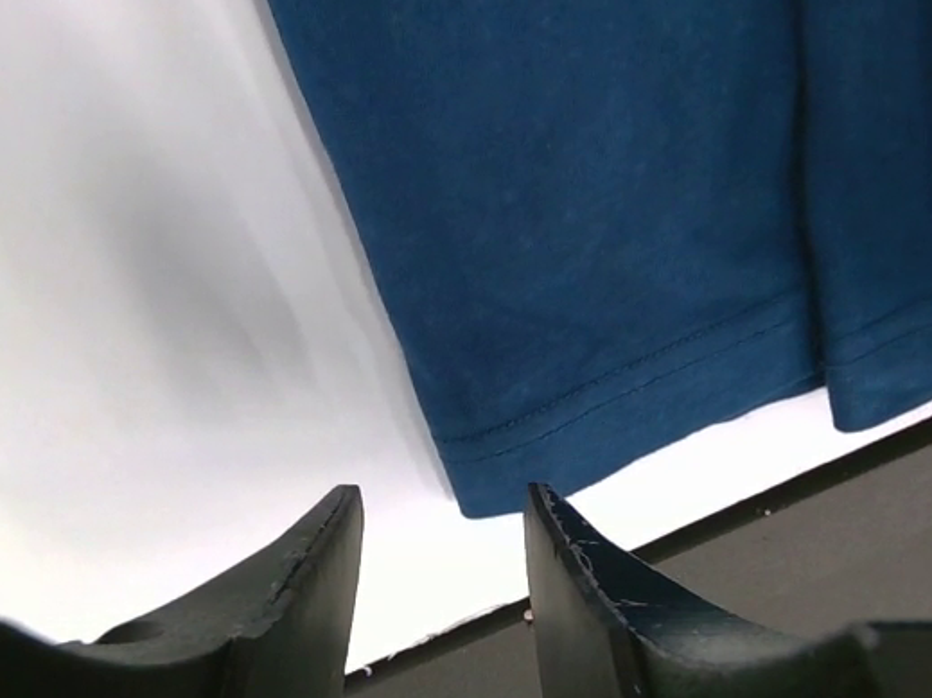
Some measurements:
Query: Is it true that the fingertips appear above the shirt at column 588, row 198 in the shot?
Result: no
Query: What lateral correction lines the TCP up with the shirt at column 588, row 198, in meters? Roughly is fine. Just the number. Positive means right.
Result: 0.03
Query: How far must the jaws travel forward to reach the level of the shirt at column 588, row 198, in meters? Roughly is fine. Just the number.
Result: 0.05
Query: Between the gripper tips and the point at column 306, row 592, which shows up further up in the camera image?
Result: the gripper tips
